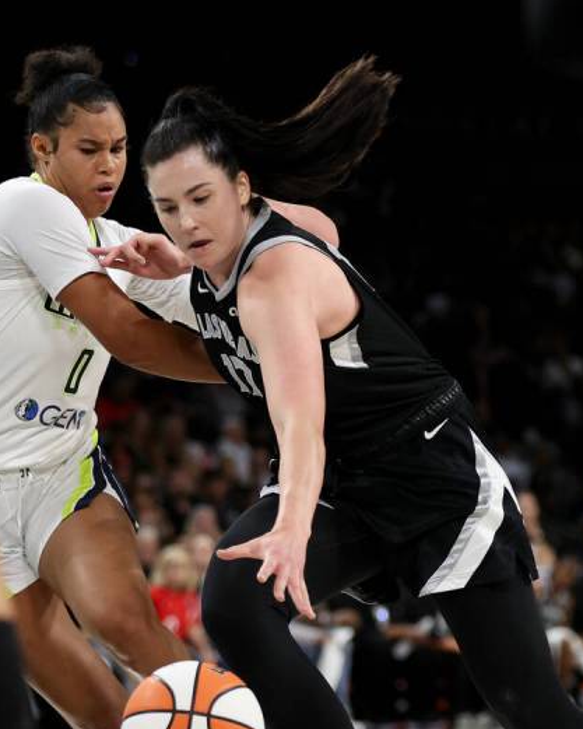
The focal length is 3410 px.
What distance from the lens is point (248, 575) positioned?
7.76 meters

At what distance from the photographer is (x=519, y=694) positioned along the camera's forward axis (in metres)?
7.45

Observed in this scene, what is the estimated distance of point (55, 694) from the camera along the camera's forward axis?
8605 millimetres

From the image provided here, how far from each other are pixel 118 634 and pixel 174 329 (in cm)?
88

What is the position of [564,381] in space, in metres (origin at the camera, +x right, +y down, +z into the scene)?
(2.74, 0.17, 34.33)

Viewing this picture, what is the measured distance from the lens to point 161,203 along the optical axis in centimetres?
826

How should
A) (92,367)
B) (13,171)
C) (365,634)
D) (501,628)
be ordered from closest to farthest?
1. (501,628)
2. (92,367)
3. (365,634)
4. (13,171)

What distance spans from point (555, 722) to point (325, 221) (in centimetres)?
201

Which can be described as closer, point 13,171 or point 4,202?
point 4,202

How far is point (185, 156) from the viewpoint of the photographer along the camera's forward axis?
8176mm

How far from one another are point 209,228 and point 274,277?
36 cm

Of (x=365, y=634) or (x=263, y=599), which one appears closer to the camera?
(x=263, y=599)

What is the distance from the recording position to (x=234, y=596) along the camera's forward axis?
7.72 metres

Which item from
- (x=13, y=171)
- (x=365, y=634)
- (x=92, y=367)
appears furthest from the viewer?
(x=13, y=171)

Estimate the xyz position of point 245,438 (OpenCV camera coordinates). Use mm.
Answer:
(-399, 640, 29476)

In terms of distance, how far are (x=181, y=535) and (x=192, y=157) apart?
54.5ft

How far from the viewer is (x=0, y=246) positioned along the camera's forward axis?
8.98 metres

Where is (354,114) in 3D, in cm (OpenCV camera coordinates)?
(16, -63, 859)

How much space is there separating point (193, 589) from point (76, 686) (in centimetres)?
1276

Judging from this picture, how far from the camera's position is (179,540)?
23.3 meters

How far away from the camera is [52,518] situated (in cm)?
877

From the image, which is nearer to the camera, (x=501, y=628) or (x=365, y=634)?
(x=501, y=628)

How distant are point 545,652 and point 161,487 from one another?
18355 millimetres
